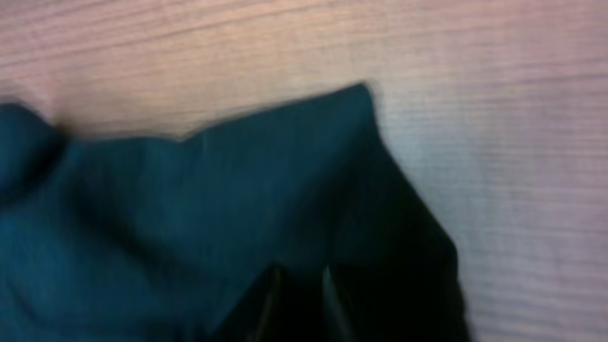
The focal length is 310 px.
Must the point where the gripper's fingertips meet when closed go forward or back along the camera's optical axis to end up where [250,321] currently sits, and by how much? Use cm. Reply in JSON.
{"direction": "back", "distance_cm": 3.4}

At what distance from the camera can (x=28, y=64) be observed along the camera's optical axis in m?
0.142

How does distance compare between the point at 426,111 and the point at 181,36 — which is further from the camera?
the point at 181,36

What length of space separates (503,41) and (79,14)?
177 mm

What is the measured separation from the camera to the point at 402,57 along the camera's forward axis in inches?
4.27

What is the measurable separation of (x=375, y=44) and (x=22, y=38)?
164mm

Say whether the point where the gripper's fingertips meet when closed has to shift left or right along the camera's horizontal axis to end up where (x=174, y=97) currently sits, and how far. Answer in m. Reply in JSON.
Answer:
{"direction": "left", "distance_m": 0.051}

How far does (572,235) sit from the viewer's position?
89mm

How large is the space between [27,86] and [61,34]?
29 mm

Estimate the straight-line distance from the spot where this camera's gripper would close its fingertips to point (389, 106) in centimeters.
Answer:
6.5

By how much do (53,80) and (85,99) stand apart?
21 mm

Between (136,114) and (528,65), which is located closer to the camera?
(528,65)

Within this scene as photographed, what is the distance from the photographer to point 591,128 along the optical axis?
0.305ft

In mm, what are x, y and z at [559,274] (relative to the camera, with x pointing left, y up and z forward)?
(-74, -30, 88)

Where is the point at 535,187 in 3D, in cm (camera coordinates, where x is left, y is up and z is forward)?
(-7.1, -0.5, 9.3)

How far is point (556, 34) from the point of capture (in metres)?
0.100

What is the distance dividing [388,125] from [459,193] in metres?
0.031

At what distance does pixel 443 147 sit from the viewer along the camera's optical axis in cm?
10.0

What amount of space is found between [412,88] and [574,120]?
49 millimetres

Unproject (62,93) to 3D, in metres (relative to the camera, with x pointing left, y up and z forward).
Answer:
(0.106, 0.034, 0.135)

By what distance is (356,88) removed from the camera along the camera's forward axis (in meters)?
0.109

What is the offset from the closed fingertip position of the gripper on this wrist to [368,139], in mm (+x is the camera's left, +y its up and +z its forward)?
(-23, 45, 11)

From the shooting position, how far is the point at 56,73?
138 mm

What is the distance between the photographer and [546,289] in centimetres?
8.8
